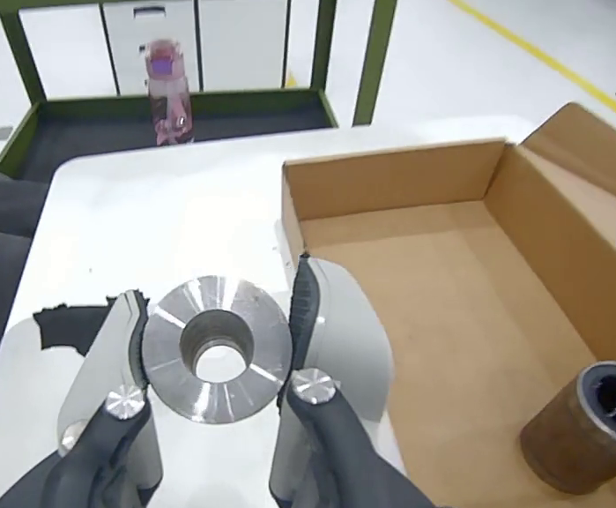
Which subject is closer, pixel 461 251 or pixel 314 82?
pixel 461 251

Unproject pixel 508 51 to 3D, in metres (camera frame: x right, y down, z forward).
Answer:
(1.070, -1.096, 2.533)

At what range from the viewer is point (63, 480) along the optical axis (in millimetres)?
63

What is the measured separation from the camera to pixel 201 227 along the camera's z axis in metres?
0.42

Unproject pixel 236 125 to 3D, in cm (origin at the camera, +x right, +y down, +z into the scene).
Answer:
(-16.1, -27.6, 92.2)

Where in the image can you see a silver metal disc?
(216, 362)

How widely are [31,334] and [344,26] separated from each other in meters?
2.98

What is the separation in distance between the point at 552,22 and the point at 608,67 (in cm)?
72.0

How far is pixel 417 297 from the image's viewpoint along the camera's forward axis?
36.6cm

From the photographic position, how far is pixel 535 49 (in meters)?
2.57

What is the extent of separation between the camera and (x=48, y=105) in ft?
2.97

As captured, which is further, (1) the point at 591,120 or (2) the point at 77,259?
(1) the point at 591,120

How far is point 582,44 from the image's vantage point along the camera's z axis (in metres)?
2.70

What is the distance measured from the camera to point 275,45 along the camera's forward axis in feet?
6.23

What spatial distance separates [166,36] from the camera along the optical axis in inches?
67.38

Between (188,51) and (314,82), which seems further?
(188,51)

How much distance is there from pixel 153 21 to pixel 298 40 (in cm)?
109.0

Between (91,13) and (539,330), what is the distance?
3.58 metres
